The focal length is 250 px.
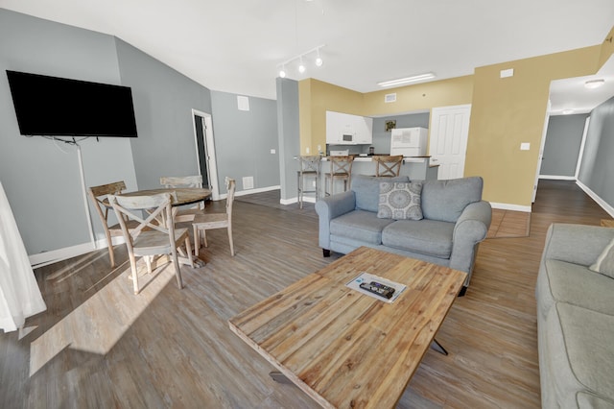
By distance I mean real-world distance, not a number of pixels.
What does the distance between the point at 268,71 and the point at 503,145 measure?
468 cm

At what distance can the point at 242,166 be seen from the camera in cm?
668

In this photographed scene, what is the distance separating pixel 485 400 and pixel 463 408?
14 centimetres

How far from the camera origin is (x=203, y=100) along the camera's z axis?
18.1 feet

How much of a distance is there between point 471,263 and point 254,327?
6.04 ft

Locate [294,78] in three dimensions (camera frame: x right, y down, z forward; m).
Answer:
(-0.28, -2.69, 5.25)

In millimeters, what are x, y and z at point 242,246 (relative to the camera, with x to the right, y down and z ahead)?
(-855, 551, 3254)

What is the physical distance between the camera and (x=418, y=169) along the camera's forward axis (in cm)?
414

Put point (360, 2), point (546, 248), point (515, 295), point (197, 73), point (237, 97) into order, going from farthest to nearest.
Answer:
point (237, 97) → point (197, 73) → point (360, 2) → point (515, 295) → point (546, 248)

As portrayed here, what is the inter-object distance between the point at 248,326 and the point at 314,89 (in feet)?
17.3

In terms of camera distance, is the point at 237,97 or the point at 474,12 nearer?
the point at 474,12

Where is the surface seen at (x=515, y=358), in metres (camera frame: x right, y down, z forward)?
(1.23, 0.91, 1.46)

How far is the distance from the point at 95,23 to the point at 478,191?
452cm

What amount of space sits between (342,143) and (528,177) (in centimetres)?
378

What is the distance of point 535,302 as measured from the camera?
6.49 ft

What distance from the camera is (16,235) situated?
1.81 m

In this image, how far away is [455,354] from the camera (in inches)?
58.8

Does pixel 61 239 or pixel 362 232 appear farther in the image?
pixel 61 239

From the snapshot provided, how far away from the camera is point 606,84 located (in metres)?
4.29

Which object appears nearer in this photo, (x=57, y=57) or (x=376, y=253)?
(x=376, y=253)

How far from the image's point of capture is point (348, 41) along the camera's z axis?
11.7 feet

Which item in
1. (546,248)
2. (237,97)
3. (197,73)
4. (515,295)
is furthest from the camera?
(237,97)

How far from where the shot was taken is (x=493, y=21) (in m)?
3.04
